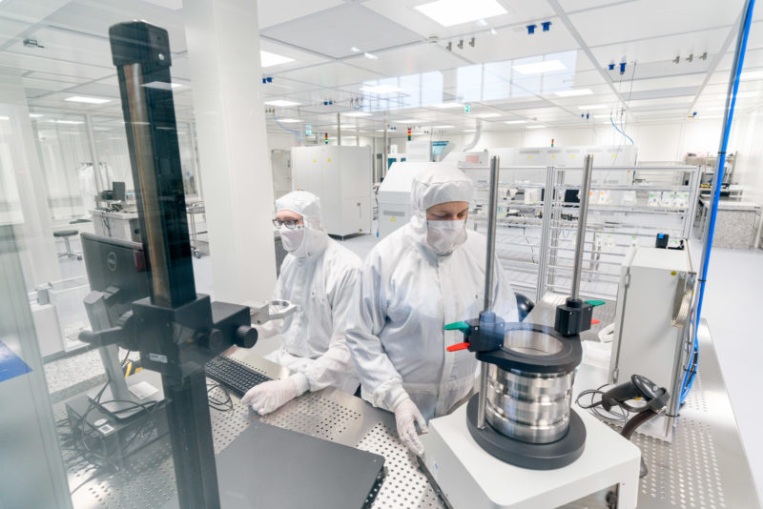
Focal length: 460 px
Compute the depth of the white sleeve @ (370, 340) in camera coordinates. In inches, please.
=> roughly 61.7 in
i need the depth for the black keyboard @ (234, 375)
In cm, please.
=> roughly 147.3 cm
